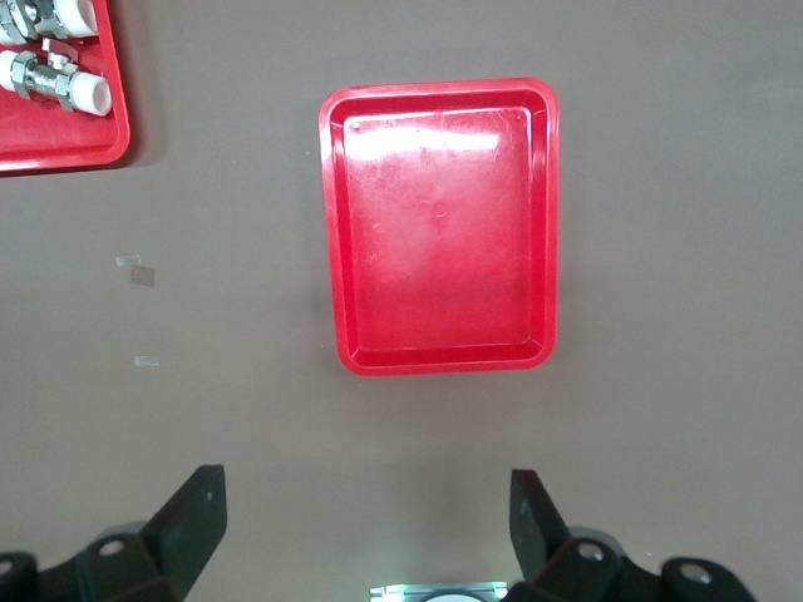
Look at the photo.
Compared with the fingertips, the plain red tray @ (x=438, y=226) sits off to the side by two inches right.
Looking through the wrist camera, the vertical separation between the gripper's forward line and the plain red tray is four inches up.
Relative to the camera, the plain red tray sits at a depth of twenty-three inches.
